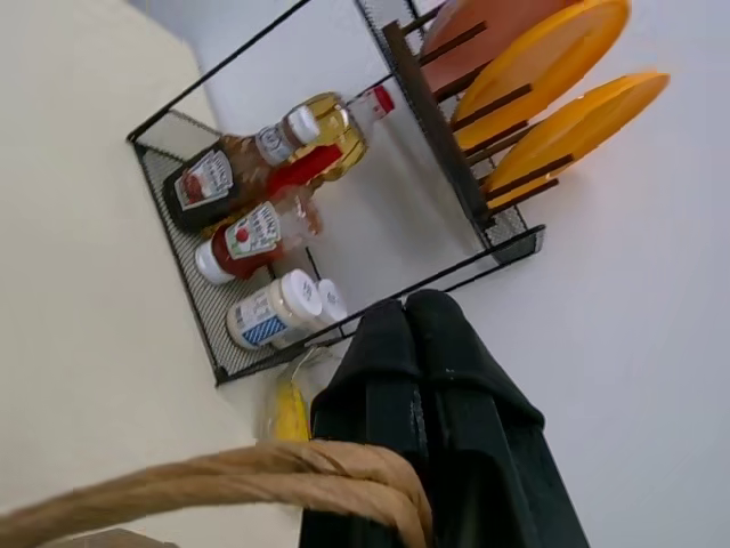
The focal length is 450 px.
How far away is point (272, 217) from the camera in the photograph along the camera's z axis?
481 millimetres

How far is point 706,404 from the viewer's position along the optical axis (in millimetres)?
464

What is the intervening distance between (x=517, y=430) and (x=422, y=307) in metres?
0.028

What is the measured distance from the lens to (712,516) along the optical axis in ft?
1.494

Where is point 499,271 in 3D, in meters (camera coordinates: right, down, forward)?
(0.170, -0.003, 0.552)

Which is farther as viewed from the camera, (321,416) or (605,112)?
(605,112)

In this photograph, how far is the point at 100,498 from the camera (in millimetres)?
64

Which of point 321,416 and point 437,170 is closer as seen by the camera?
point 321,416

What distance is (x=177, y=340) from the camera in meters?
0.436

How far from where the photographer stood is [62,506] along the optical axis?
65mm

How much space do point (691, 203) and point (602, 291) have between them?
0.129 meters

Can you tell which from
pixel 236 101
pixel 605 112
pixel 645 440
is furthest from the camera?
pixel 236 101

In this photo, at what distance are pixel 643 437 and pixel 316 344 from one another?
37.4 centimetres

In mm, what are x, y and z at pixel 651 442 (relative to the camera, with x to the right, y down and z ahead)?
(313, 181, 480)

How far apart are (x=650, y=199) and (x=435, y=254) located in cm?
24.8

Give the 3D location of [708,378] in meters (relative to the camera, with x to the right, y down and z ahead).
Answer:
(0.362, 0.109, 0.464)

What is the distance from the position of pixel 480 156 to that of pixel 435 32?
12.7 centimetres

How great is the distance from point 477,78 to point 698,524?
50.0cm

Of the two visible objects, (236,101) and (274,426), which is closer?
(274,426)

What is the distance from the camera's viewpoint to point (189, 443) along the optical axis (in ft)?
1.289

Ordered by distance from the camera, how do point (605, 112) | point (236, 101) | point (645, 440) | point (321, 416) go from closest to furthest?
1. point (321, 416)
2. point (605, 112)
3. point (645, 440)
4. point (236, 101)

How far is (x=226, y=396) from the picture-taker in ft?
1.512

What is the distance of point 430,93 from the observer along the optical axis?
0.421 metres
